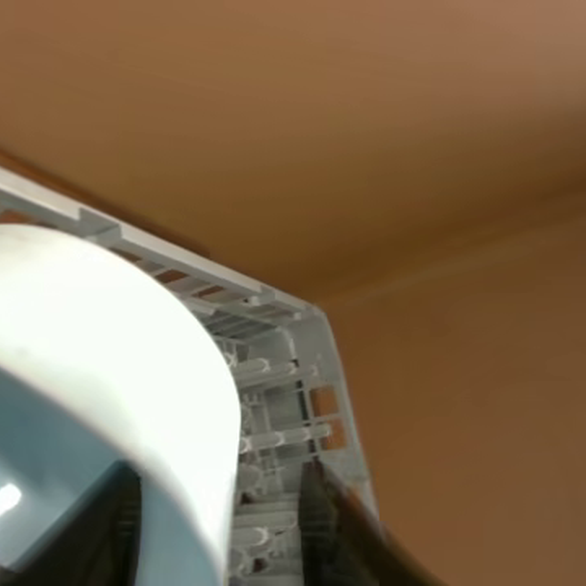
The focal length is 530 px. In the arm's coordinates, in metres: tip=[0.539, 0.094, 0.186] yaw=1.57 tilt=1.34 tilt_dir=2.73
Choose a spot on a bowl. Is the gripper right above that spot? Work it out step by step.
Bowl: pixel (28, 375)
Where the gripper would land: (191, 490)
Offset right in the image ≈ -0.031 m
Offset up in the image ≈ 0.013 m
Image right, in the arm's axes = (cos(yaw), sin(yaw)) = (cos(1.57), sin(1.57)) = (0.001, 1.000)
Image up, in the arm's axes = (-sin(yaw), cos(yaw)) = (-1.000, 0.001)
Move = offset right · image right + offset up · image up = -0.031 · (0.001, 1.000) + 0.013 · (-1.000, 0.001) = (-0.013, -0.031) m
Target = tip + move = (0.539, 0.094) + (-0.013, -0.031) = (0.526, 0.063) m
Length of the move = √((-0.013)² + (-0.031)²) = 0.034 m
Lined up (within 0.02 m)? 0.034 ≥ 0.02, so no
